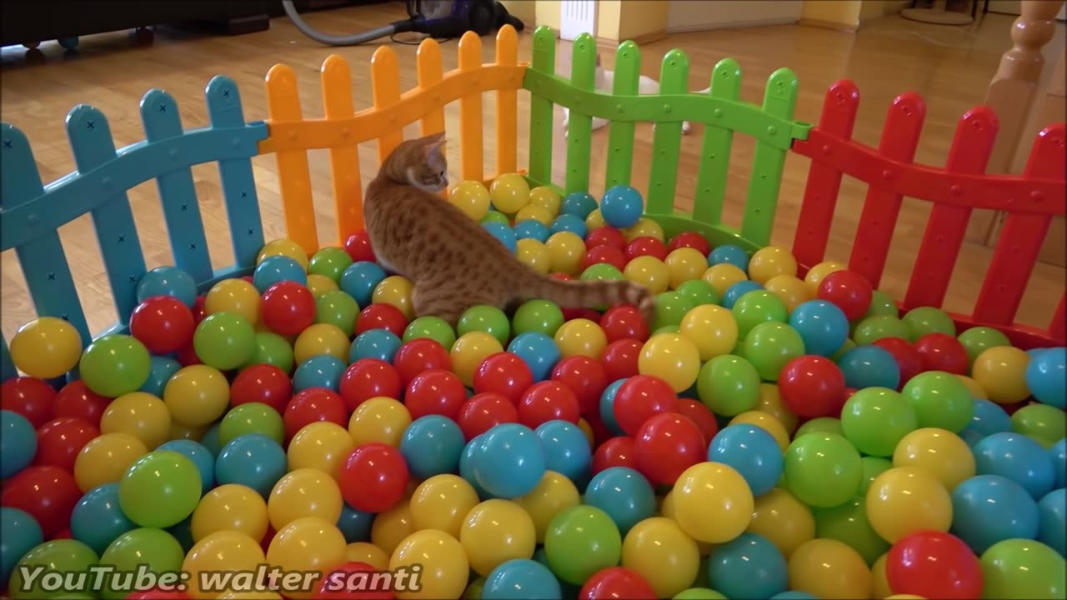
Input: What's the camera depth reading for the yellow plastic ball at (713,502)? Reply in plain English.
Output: 94.4cm, roughly.
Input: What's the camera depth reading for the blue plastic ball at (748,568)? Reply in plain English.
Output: 94.5cm, roughly.
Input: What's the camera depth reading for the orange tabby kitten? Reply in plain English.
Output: 127.8cm, roughly.
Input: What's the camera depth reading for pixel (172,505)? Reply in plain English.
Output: 97.9cm, roughly.
